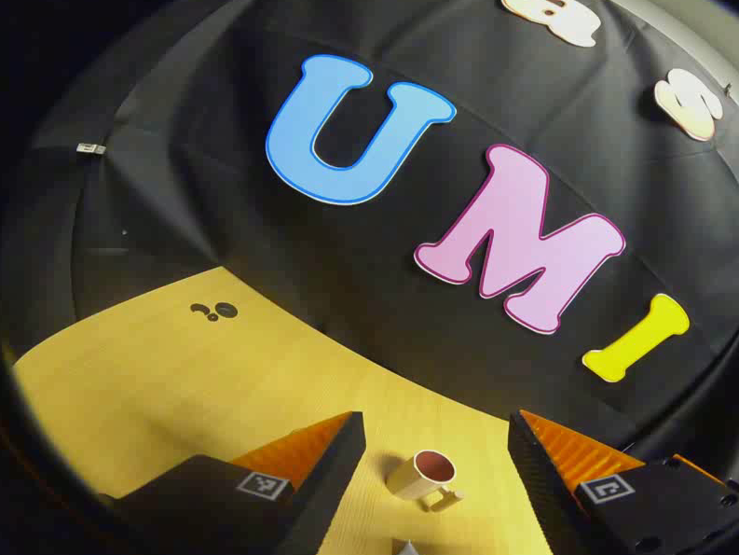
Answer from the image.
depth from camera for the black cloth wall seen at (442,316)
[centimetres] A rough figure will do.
Somewhere near 60 cm.
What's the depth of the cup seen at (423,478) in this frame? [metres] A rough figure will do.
The depth is 0.35 m.
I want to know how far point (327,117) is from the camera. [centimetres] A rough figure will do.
Point (327,117) sits about 49 cm away.
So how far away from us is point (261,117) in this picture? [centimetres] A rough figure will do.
53 cm, roughly.
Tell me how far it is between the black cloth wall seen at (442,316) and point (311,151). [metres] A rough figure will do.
Estimated: 0.46 m.
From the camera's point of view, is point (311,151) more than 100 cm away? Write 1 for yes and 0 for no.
0
